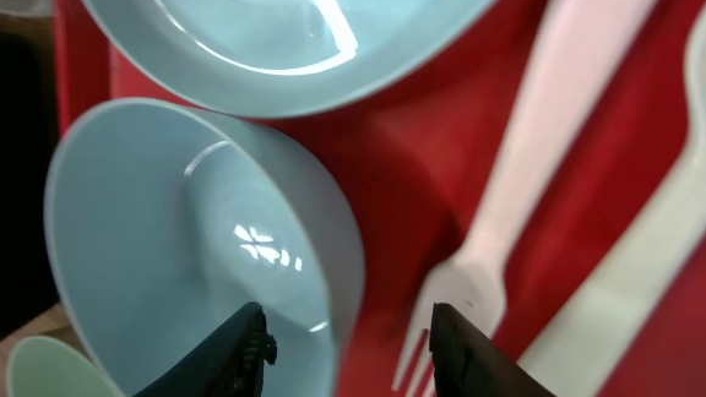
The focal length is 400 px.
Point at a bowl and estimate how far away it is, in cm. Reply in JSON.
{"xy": [200, 224], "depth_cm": 16.6}
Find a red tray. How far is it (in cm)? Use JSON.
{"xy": [405, 146], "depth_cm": 12.6}
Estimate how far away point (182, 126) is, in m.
0.138
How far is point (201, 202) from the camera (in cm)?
16.2
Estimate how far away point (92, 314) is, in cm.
14.9
